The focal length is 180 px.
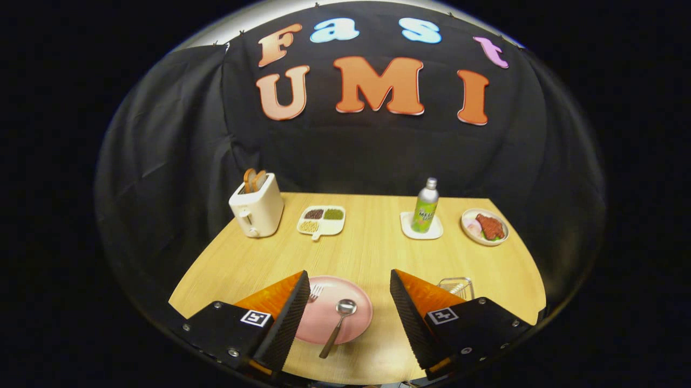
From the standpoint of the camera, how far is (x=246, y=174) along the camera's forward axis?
1.661 feet

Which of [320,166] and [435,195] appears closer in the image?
[435,195]

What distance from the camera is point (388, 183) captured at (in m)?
0.797

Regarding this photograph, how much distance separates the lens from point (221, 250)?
460 millimetres

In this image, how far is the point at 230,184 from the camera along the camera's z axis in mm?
882

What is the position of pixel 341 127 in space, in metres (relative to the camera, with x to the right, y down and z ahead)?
(-0.034, -0.350, 0.679)

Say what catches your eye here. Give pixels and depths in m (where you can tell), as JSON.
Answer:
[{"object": "fork", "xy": [315, 291], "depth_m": 0.348}, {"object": "pink plate", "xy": [353, 326], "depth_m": 0.265}, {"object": "wire cutlery holder", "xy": [458, 286]}]

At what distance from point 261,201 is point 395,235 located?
0.415 metres

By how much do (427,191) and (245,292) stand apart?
574 millimetres

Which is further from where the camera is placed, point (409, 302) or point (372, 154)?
point (372, 154)

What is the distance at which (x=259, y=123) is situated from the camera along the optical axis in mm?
720

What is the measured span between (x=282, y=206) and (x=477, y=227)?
0.720 meters

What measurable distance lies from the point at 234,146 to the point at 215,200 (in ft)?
1.236

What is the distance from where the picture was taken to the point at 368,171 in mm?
780

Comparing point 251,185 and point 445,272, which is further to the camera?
point 251,185

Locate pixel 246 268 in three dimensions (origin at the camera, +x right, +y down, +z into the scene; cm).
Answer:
(-29.2, 22.0, 40.7)

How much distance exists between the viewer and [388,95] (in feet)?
1.819

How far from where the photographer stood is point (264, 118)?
70.1 cm
